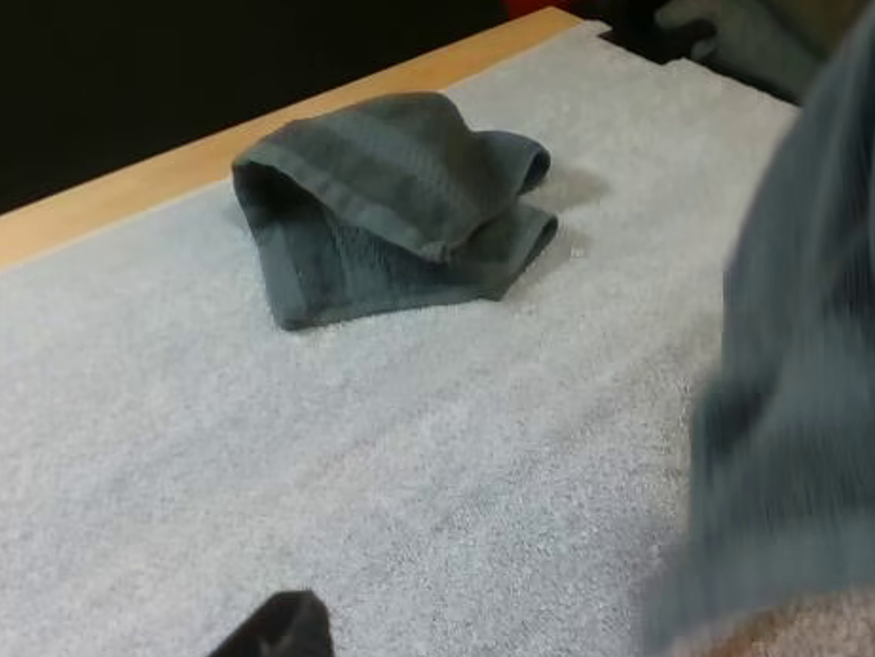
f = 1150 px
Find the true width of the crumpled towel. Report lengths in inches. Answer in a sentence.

I'd say 4.8 inches.

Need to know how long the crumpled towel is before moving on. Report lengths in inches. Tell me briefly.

around 6.8 inches

